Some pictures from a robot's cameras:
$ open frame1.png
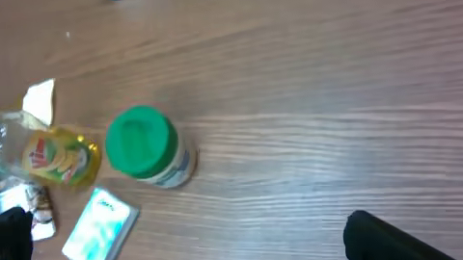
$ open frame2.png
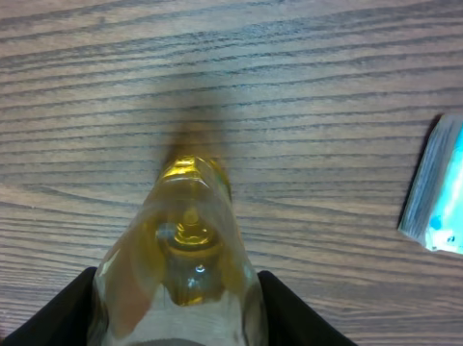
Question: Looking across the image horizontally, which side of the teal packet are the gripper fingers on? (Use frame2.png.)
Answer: left

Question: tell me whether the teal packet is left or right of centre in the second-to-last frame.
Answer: left

